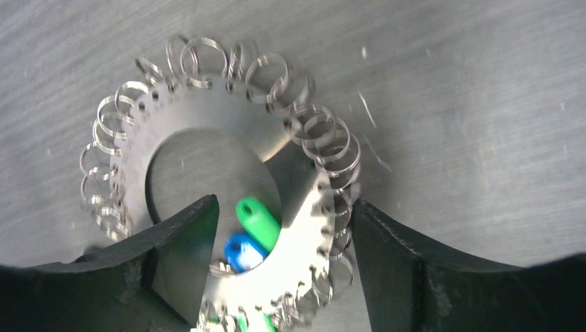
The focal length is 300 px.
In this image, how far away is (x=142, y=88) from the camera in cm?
16.4

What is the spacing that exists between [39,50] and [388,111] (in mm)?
204

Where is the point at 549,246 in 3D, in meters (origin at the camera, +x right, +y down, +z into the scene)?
(0.113, 0.033, 0.129)

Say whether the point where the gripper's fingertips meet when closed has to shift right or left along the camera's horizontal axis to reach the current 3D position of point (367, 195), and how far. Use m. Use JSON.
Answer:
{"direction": "right", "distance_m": 0.041}

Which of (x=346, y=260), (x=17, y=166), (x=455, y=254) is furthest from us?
(x=17, y=166)

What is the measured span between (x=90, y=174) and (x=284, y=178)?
0.13 m

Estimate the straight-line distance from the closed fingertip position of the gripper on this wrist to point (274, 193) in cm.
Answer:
1.1

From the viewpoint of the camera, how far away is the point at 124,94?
0.17 meters

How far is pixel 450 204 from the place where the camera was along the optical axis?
0.445 ft

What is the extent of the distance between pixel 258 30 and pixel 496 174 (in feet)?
0.41

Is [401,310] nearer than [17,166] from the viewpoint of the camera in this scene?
Yes

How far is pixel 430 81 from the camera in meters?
0.12

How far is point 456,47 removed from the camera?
0.393 feet

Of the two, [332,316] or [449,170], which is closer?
[449,170]

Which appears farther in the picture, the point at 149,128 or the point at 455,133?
the point at 149,128

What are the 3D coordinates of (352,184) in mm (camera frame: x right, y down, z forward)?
(30, 7, 146)

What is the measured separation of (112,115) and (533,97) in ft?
0.69

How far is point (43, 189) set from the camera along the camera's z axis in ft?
0.67

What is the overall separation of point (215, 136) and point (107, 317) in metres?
0.11

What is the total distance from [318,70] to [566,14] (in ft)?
0.30

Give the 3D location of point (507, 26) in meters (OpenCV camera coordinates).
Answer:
(0.084, -0.055, 0.114)

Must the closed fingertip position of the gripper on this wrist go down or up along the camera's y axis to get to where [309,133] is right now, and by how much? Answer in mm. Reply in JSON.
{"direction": "up", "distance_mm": 35}

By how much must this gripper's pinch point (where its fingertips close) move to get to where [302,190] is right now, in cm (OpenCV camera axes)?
(1.0, -0.7, 0.4)

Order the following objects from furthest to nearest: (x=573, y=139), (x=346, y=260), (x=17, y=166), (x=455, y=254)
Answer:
(x=17, y=166), (x=346, y=260), (x=573, y=139), (x=455, y=254)

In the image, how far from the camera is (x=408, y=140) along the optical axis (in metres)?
0.13

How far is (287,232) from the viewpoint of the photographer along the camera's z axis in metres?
0.16

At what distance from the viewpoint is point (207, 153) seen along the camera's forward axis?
0.16 meters
